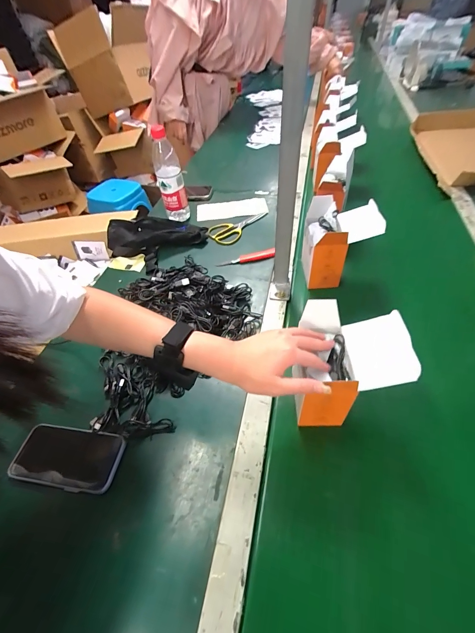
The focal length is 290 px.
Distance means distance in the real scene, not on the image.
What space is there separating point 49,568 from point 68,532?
41 mm

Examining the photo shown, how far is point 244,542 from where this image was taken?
33.9 cm

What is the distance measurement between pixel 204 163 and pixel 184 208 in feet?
2.167

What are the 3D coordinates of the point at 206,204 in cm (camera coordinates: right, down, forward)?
(-9.2, -33.0, 86.9)

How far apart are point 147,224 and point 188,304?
14.34 inches

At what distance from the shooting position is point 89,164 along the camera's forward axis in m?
1.883

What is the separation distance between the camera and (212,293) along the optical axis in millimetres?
563

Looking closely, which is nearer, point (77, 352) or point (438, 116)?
point (77, 352)

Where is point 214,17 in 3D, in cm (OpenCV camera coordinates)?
(-8.3, -108.8, 106.5)

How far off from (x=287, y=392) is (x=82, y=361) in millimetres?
402

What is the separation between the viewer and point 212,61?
1225 mm

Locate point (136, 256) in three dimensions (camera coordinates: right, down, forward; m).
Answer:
(-0.242, -0.144, 0.699)

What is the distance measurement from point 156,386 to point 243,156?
42.08 inches

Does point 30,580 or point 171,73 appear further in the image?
point 171,73

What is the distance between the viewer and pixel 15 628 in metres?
0.354

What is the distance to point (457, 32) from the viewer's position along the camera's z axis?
5.233 feet

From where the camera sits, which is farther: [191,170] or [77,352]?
[191,170]

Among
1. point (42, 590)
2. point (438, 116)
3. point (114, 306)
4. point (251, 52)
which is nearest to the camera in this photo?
point (114, 306)

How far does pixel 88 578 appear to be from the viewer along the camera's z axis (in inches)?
15.92

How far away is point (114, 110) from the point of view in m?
1.691

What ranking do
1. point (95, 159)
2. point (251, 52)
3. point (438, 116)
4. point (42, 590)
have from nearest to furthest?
point (42, 590)
point (438, 116)
point (251, 52)
point (95, 159)

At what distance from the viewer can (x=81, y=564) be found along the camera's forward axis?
0.411 m

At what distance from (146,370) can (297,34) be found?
20.14 inches
